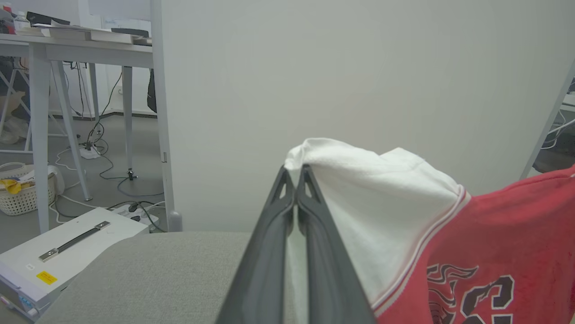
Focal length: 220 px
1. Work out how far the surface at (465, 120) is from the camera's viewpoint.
588 mm
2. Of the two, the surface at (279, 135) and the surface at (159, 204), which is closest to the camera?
the surface at (279, 135)
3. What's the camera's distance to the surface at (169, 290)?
344 mm
